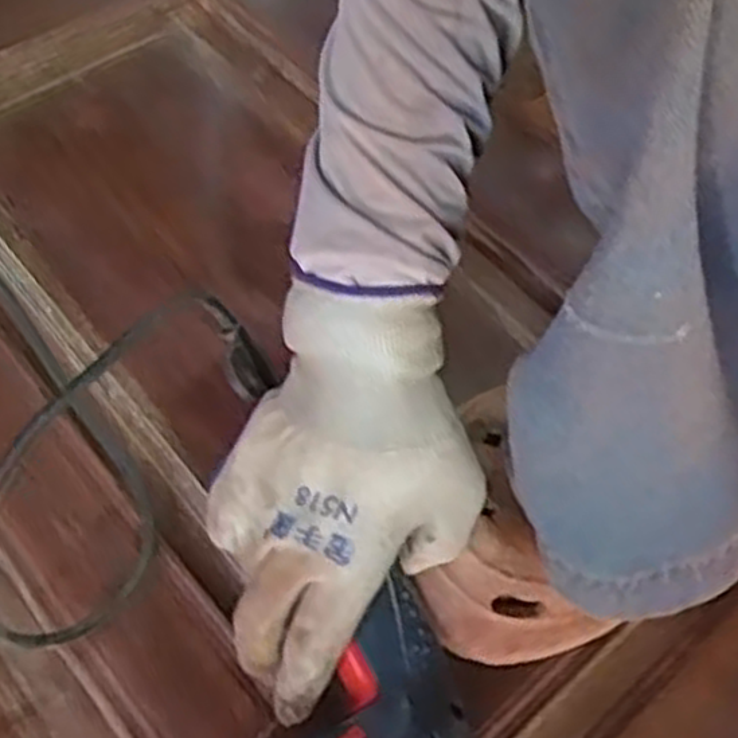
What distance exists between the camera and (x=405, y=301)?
37.7 cm

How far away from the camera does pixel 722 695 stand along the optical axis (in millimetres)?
508

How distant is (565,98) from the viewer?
0.875 ft

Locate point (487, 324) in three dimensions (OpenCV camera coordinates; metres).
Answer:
(0.069, -0.027, 0.601)

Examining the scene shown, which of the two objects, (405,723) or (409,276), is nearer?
(409,276)

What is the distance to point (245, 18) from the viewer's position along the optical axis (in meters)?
0.71

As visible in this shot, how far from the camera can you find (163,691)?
1.509 ft

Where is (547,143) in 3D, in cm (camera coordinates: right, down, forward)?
(12.7, -16.3, 71.7)

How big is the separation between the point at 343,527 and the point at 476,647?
111mm

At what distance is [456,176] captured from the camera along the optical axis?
37.7cm

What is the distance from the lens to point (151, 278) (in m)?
0.58

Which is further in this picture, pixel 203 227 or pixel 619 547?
pixel 203 227

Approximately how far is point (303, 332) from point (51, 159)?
0.31 metres

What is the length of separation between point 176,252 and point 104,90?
14.2cm

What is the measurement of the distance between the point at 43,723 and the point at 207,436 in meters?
0.16

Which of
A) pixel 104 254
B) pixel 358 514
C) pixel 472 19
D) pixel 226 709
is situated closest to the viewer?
pixel 472 19

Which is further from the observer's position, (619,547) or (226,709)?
(226,709)

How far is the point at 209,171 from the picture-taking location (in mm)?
628

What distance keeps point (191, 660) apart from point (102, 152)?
0.33 m

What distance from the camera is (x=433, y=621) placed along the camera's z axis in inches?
18.22

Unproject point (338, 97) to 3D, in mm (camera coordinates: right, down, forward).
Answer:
(-12, -105, 377)

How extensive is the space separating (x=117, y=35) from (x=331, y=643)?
1.581 ft

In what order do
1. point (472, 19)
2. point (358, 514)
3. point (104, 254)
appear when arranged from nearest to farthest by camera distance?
point (472, 19) < point (358, 514) < point (104, 254)
